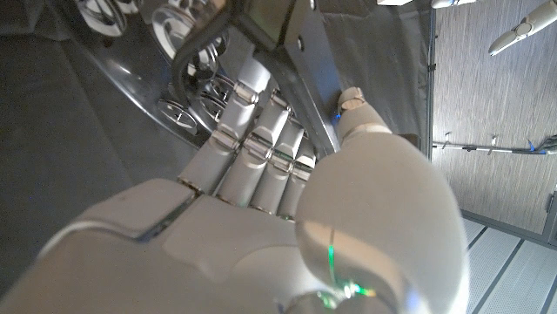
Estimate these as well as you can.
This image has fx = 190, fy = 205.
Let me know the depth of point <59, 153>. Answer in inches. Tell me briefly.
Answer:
15 in or so.
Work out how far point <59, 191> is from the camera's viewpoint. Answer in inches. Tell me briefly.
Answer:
Roughly 15 in.
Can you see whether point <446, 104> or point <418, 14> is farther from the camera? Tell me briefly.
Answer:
It's point <446, 104>.
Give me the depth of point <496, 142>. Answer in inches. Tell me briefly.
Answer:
Depth: 53 in.
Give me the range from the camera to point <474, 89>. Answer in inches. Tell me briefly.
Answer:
About 52 in.
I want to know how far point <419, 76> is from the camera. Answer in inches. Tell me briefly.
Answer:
Approximately 33 in.
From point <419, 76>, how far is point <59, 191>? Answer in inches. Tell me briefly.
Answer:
Straight line: 48 in.
